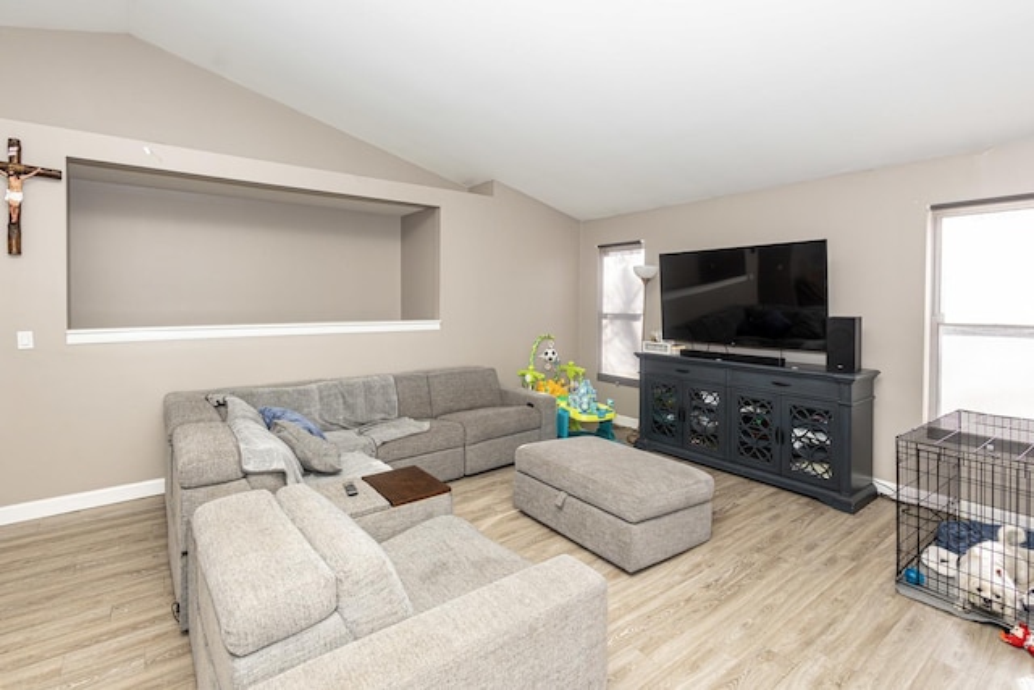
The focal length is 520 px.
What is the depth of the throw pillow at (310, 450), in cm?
279.7
